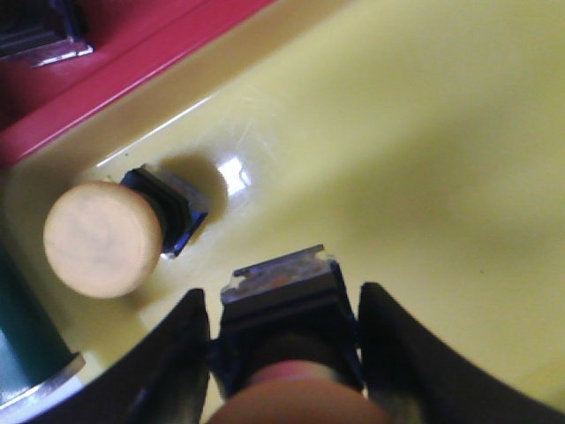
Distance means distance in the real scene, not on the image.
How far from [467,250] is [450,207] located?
24 millimetres

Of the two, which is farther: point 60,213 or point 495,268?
point 495,268

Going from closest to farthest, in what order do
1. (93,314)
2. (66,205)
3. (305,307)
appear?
(305,307) → (66,205) → (93,314)

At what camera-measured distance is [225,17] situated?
0.190 m

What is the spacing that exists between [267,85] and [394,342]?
0.166 m

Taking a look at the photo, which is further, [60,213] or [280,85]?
[280,85]

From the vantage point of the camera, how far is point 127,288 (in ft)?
0.505

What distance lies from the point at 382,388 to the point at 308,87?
0.169 metres

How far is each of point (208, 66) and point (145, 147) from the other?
56 millimetres

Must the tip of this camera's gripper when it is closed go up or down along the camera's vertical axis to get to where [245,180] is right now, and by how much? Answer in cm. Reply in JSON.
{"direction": "up", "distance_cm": 4.3}

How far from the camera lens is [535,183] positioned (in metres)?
0.220

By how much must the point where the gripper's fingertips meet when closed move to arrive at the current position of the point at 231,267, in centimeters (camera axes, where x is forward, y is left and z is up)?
(11.5, 3.0, -0.3)

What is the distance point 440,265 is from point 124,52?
0.639 ft

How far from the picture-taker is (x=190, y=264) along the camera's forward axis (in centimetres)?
23.2

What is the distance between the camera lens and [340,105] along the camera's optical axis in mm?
222

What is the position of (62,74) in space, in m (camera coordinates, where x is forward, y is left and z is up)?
(0.221, 0.113, 0.065)

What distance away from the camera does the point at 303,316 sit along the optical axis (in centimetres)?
10.2

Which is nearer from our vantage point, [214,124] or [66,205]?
[66,205]

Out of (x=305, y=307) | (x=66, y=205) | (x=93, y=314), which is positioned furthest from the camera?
(x=93, y=314)

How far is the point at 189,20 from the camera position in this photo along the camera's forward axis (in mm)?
192

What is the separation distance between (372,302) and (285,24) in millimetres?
151

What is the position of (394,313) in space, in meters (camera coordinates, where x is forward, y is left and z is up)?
(0.095, -0.024, -0.024)

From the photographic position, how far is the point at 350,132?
0.223m

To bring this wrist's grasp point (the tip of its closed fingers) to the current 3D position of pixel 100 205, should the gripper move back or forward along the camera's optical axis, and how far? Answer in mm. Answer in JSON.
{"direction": "forward", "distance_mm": 33}

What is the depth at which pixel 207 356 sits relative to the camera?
9.1cm

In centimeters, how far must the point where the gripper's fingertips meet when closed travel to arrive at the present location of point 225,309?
2.0

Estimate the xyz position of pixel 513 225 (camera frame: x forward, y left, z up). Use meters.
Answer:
(0.223, -0.116, -0.012)
